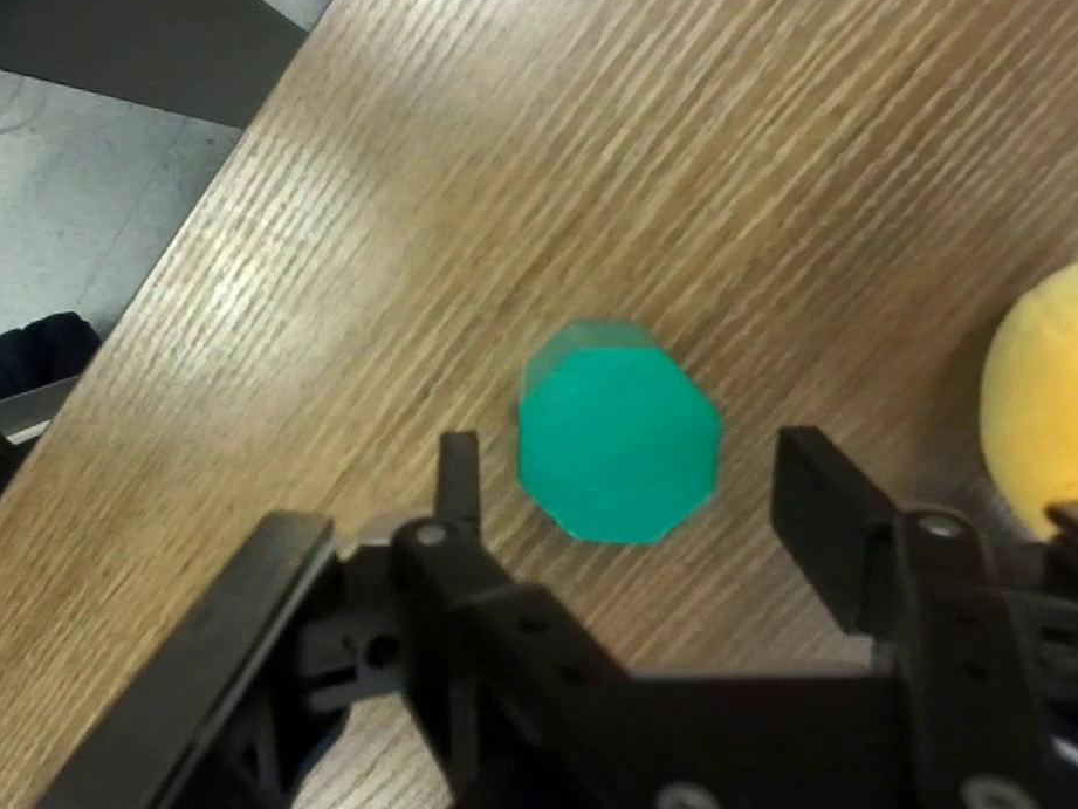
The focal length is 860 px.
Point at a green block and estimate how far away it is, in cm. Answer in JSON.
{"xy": [618, 441], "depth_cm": 16.6}
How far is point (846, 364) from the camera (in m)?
0.20
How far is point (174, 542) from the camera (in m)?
0.22
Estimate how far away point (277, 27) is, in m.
0.52
